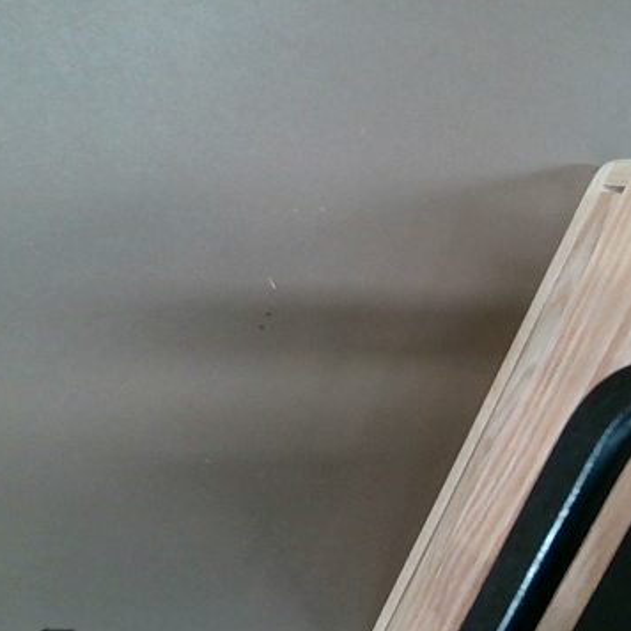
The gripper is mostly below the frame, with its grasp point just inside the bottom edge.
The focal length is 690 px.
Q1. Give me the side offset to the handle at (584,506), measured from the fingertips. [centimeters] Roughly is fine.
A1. 6 to the right

